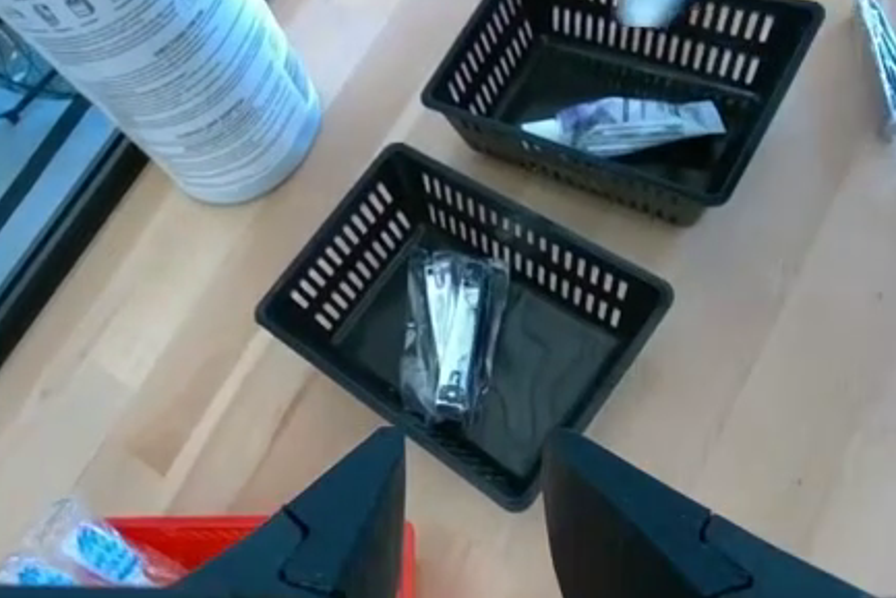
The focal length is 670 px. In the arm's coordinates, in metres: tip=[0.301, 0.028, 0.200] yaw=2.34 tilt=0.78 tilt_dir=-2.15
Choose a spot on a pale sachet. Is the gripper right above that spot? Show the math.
Pale sachet: pixel (621, 121)
Spot straight below the gripper: (536, 565)
Gap right in the image ≈ 0.062 m
Gap up in the image ≈ 0.212 m
Image right, in the arm's axes = (cos(yaw), sin(yaw)) = (cos(2.34), sin(2.34)) = (-0.696, 0.718)
Image up, in the arm's axes = (-sin(yaw), cos(yaw)) = (-0.718, -0.696)
Move = gap right · image right + gap up · image up = 0.062 · (-0.696, 0.718) + 0.212 · (-0.718, -0.696) = (-0.195, -0.103) m
Target = tip + move = (0.301, 0.028) + (-0.195, -0.103) = (0.106, -0.075) m
Distance to move = √((-0.195)² + (-0.103)²) = 0.221 m
Lined up (within 0.02 m)? 0.221 ≥ 0.02, so no
